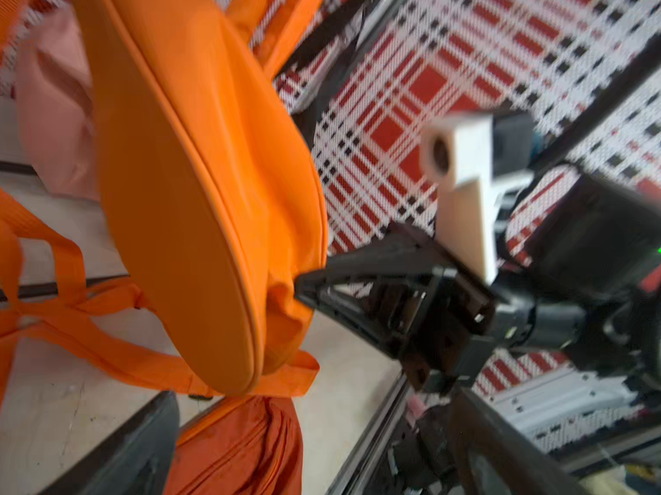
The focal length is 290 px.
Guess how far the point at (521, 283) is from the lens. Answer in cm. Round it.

Its depth is about 20 centimeters.

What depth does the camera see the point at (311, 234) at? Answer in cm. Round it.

16 centimeters.

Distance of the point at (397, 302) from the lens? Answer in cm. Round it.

18 centimeters or so.

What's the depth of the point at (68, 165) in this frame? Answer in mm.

About 308 millimeters.

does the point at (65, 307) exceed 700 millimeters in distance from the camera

Nope.

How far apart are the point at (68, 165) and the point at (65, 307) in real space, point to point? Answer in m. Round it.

0.15 meters or so.

